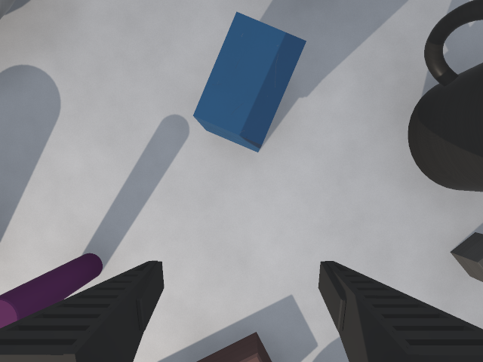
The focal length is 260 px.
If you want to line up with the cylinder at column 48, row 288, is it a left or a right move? Left
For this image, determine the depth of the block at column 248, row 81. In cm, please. 15.0cm
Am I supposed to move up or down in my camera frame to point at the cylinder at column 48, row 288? Down
